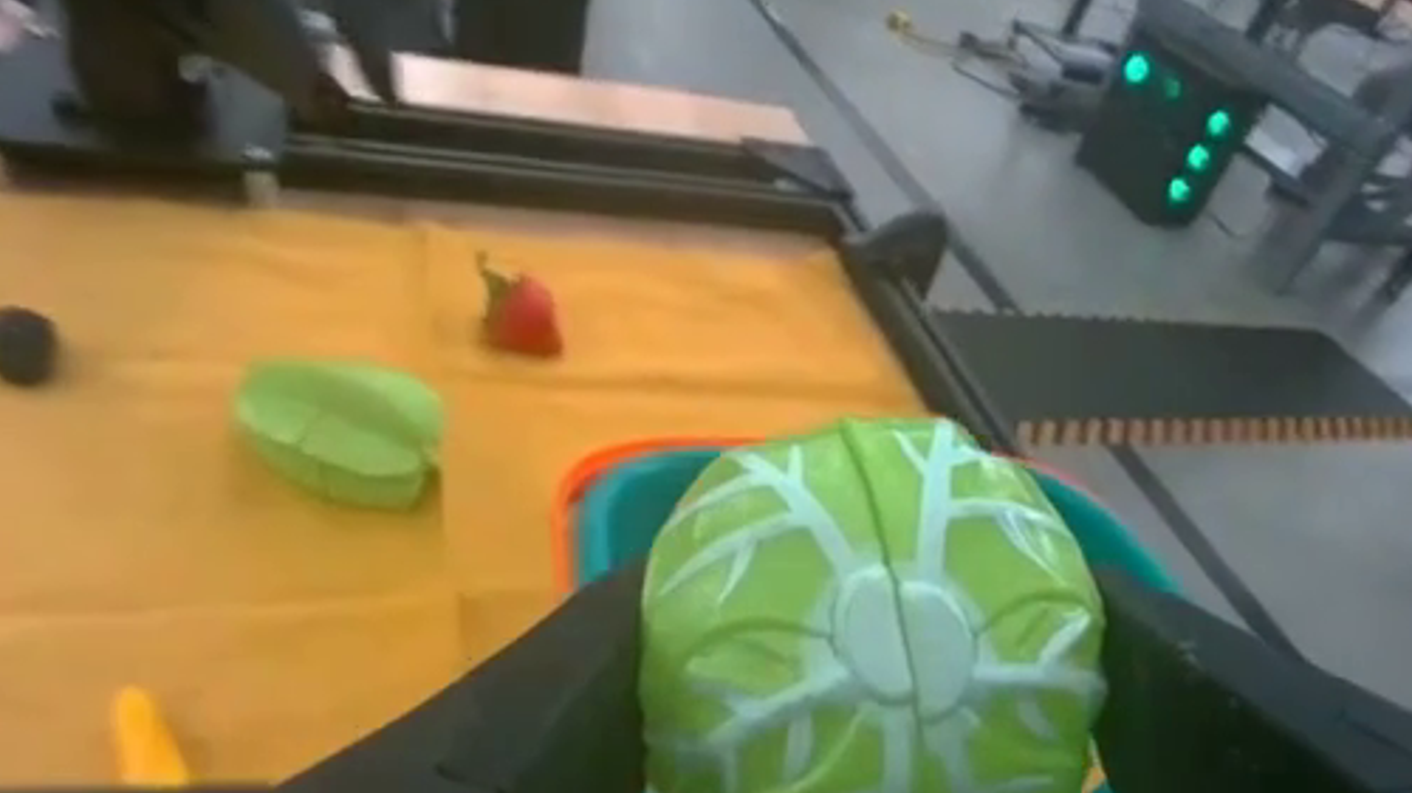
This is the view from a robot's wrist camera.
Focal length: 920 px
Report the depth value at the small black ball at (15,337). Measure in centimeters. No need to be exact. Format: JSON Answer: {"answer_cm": 31}
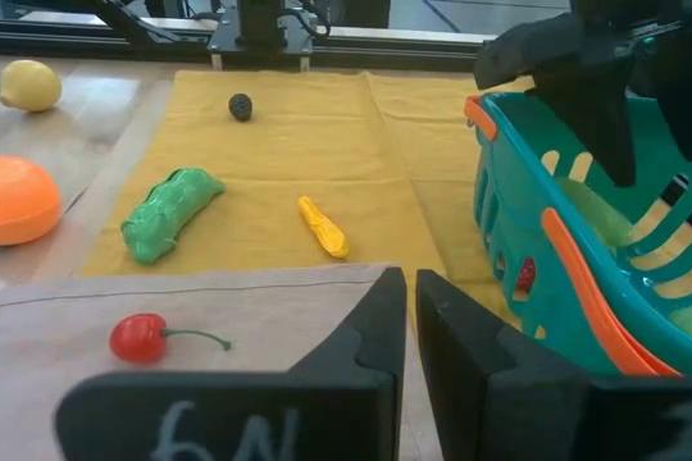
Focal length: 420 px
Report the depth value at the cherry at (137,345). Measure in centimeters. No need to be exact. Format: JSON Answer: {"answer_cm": 20}
